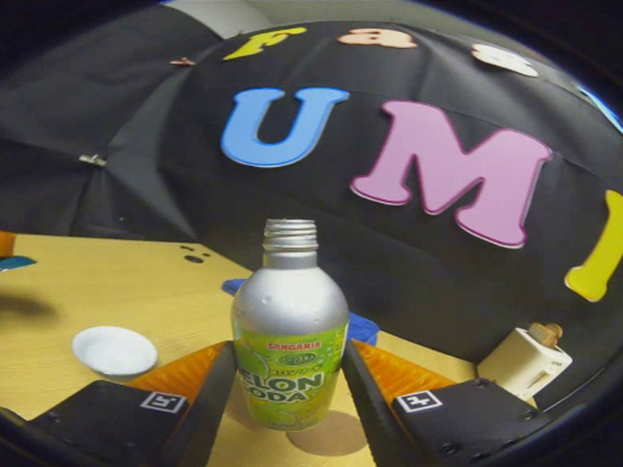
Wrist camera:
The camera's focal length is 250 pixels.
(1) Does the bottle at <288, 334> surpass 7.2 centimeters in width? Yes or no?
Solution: No.
